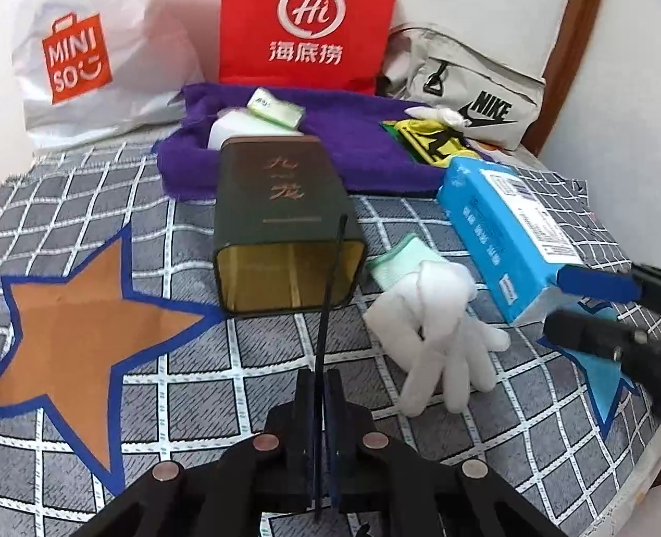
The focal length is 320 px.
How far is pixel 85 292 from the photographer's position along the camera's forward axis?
0.174 meters

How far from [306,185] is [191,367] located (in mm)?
124

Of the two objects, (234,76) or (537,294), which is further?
(234,76)

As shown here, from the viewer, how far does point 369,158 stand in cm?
27.8

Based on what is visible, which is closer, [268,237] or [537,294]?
[268,237]

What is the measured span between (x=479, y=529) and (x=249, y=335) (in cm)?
16.0

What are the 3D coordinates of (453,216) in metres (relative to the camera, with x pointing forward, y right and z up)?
(0.293, 0.119, 0.052)

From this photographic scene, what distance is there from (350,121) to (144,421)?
1.362 feet

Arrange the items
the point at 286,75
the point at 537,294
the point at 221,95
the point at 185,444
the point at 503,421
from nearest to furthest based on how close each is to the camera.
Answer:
1. the point at 185,444
2. the point at 503,421
3. the point at 537,294
4. the point at 221,95
5. the point at 286,75

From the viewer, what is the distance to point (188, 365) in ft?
0.530

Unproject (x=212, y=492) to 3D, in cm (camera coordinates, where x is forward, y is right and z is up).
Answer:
(5.5, -2.6, -4.9)

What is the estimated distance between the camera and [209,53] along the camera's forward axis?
14.18 inches

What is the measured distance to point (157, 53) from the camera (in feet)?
0.845

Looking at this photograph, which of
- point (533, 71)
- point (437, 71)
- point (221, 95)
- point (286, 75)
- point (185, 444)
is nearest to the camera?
point (185, 444)

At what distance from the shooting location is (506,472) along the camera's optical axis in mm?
147

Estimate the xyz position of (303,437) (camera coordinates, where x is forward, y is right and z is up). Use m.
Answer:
(0.079, -0.007, -0.046)

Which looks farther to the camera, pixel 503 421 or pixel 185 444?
pixel 503 421

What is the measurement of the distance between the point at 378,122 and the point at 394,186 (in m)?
0.184

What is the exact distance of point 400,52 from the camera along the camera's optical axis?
0.423m

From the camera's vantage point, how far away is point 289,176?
0.189m

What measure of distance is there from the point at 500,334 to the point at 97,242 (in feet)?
1.025

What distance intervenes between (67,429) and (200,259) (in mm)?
144

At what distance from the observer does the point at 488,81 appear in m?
0.427
